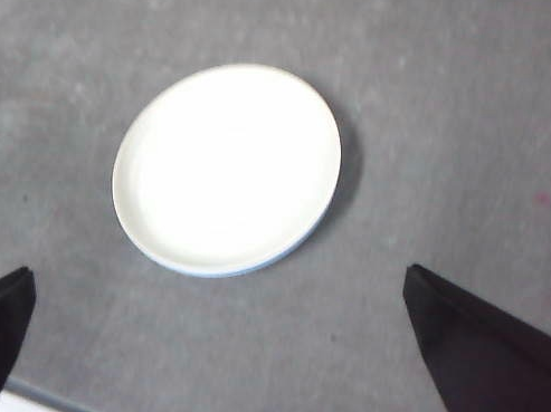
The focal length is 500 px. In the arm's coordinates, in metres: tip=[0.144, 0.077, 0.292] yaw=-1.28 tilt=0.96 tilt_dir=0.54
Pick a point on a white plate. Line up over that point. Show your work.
White plate: at (226, 169)
Spot straight below the gripper: (345, 404)
Offset right in the picture ≈ -0.082 m
Offset up in the picture ≈ 0.195 m
Picture right, in the arm's axes = (cos(yaw), sin(yaw)) = (cos(-1.28), sin(-1.28)) = (0.287, -0.958)
Picture up, in the arm's axes = (-sin(yaw), cos(yaw)) = (0.958, 0.287)
Move = offset right × picture right + offset up × picture up = -0.082 × (0.287, -0.958) + 0.195 × (0.958, 0.287) = (0.163, 0.135) m
Target = tip + move = (0.144, 0.077) + (0.163, 0.135) = (0.307, 0.212) m
Length of the move = √(0.163² + 0.135²) = 0.212 m
Lined up before moving (within 0.02 m)? 0.212 ≥ 0.02, so no
